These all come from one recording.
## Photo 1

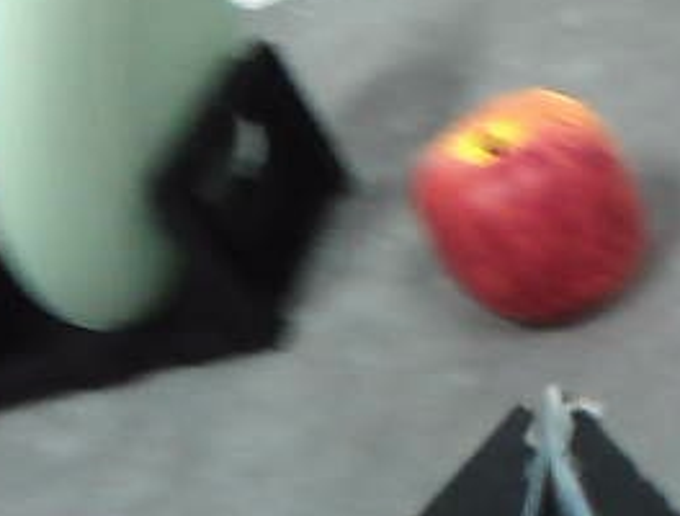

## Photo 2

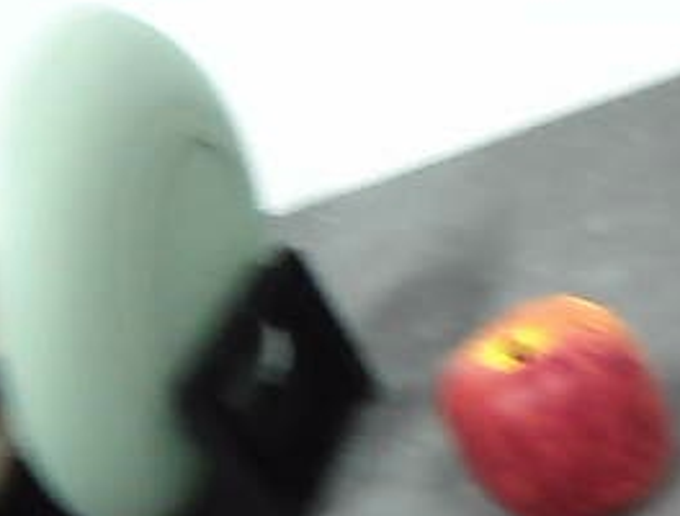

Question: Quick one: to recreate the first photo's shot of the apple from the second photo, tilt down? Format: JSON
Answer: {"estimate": "yes"}

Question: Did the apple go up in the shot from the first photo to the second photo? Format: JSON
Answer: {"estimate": "no"}

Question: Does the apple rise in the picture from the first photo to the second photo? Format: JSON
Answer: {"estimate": "no"}

